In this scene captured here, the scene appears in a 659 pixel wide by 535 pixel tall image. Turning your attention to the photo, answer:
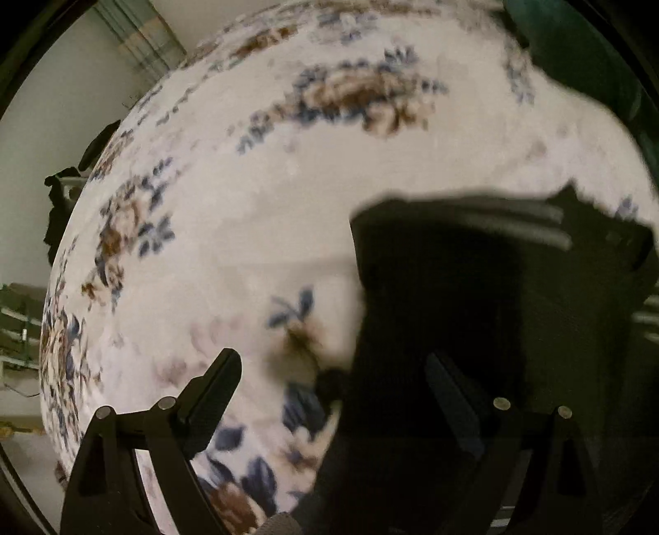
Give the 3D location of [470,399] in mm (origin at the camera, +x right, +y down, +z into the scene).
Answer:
(49, 41, 71)

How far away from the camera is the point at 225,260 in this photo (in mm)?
174

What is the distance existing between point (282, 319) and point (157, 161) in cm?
28.4

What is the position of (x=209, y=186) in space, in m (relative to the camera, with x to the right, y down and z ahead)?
(-0.111, -0.088, 0.202)

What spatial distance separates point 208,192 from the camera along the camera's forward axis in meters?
0.200

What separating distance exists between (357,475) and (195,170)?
0.954 ft

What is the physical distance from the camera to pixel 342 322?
14.3 centimetres

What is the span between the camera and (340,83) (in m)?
0.213

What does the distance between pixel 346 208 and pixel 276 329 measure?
0.298 ft

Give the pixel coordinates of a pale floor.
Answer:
(49, 124)

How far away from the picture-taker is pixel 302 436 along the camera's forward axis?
0.128m

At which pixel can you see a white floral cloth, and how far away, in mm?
[247,206], 184 mm

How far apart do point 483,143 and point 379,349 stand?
0.184m

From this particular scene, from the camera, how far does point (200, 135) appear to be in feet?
0.777

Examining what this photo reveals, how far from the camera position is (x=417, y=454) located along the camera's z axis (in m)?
0.107

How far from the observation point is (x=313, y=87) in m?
0.219

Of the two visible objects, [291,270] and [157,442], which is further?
[291,270]

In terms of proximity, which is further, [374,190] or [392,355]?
[374,190]

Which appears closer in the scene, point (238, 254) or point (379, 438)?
point (379, 438)
